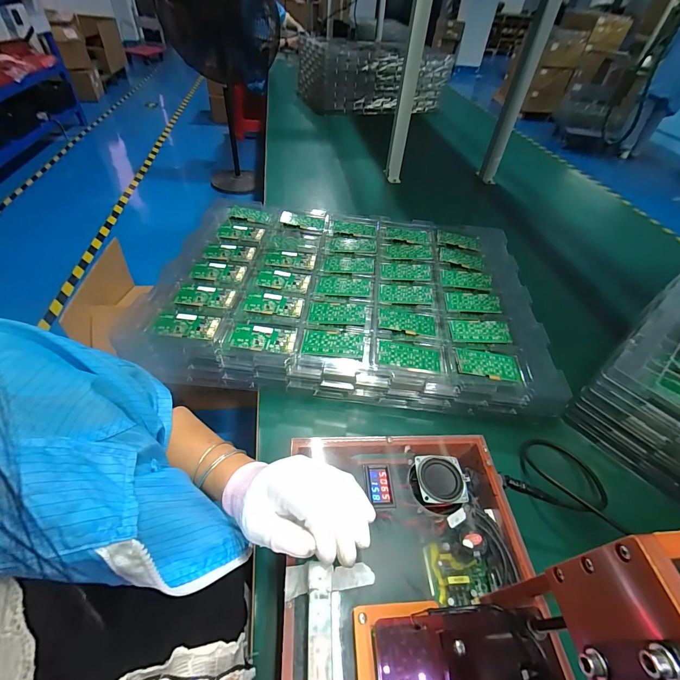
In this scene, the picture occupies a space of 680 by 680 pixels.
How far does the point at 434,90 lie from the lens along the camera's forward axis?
1693 mm

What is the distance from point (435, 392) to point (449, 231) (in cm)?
42.3

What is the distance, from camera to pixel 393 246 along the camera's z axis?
719 mm

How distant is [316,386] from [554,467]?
0.37 metres

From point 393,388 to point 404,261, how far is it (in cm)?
29.4

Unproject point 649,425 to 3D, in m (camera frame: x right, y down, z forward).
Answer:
(0.419, 0.115, 0.460)

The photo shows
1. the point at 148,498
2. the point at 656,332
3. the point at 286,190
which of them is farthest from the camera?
the point at 286,190

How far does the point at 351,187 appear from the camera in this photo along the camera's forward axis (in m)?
1.21

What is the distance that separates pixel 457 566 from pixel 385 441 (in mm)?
148

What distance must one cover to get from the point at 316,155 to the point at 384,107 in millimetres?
711

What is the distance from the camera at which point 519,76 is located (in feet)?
3.29

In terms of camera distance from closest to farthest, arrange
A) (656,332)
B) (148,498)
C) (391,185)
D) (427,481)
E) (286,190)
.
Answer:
(148,498) < (427,481) < (656,332) < (391,185) < (286,190)

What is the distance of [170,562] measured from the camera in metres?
0.23

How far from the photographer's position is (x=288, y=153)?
128.7 cm

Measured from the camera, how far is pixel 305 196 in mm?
1239

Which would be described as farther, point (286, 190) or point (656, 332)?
point (286, 190)

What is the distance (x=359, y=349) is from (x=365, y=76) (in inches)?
63.70

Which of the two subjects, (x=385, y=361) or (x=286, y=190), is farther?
(x=286, y=190)

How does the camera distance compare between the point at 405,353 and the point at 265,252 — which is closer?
the point at 405,353

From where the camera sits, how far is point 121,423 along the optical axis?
0.805 feet

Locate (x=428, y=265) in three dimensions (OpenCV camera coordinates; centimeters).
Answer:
(17.4, -14.7, 67.0)

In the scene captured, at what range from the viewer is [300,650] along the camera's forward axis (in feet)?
0.90

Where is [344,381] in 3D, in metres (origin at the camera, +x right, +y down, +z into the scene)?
(0.006, 0.062, 0.506)
